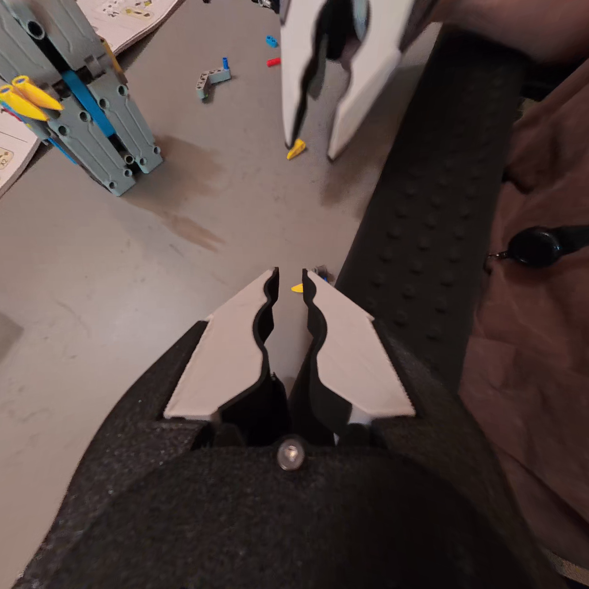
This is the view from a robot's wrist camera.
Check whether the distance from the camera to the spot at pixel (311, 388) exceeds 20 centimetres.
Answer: No.
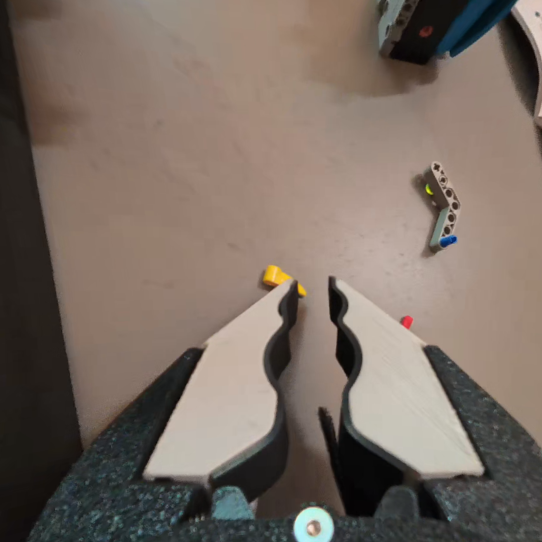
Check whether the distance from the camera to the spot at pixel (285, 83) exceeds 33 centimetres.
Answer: No.
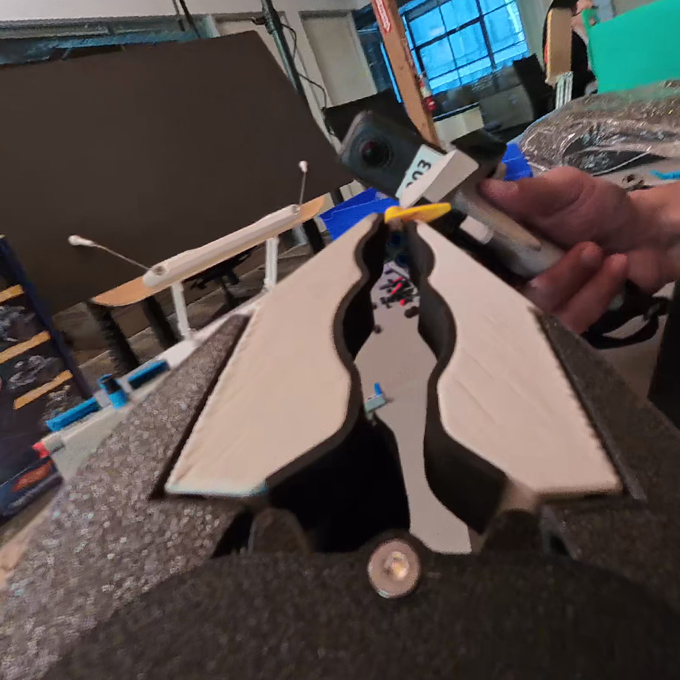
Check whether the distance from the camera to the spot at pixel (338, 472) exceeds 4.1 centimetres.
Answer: Yes.
